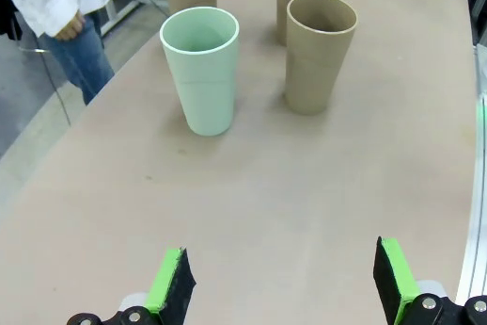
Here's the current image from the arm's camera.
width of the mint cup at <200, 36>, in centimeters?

Maybe 7.4 cm.

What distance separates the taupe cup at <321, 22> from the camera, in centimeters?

Around 44.0 cm.

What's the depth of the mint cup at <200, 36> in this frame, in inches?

Its depth is about 16.2 in.

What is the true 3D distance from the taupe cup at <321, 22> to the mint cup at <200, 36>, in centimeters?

16.5 cm

